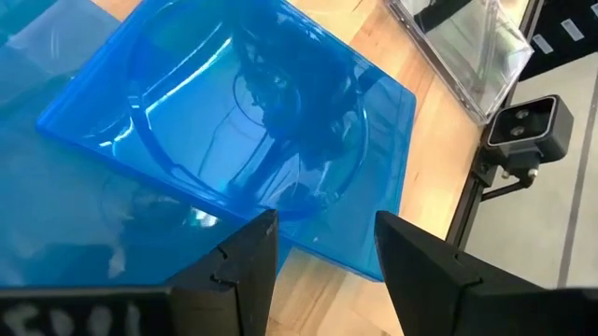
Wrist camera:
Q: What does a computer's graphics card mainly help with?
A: Drawing images on the screen
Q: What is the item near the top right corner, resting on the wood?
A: A clear plastic case
Q: Report the distance the top blue case at 242,121 lies ahead of the fingertips along the gripper's heading. In centimetres, please. Number only.
A: 5.8
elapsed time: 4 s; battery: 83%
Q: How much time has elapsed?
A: 4 s
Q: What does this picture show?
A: A robot gripper's dark fingers are reaching toward shiny blue plastic cases on a wooden surface, with a clear case nearby.
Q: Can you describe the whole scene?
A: Two shiny, see-through blue plastic cases lie overlapping on a light wooden surface, with the dark fingers of a gripper at the bottom of the view. A clear plastic case sits near the top right. Beyond the edge of the wood there is a small black device with a cable and a pale floor.
Q: Find the gripper displacement, left-right and up-down in the camera view, that aligns it with the top blue case at 242,121. In centimetres, please. Number only. Use signs: + is right and up.
A: -4.1, +2.6
